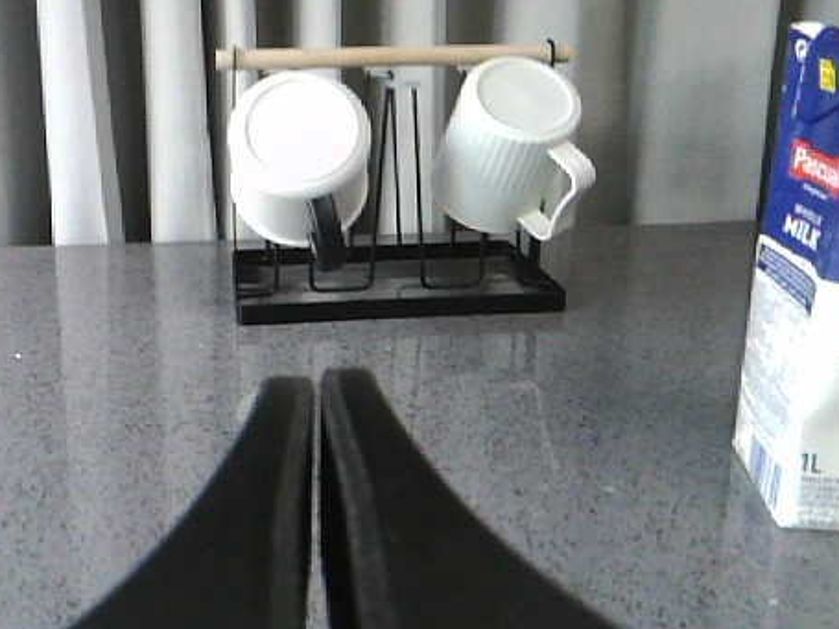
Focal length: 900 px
<question>Planning a pinch grasp: is the cup located at [506, 146] narrower than the 0.22 m finger gap? Return a boolean.</question>
<answer>true</answer>
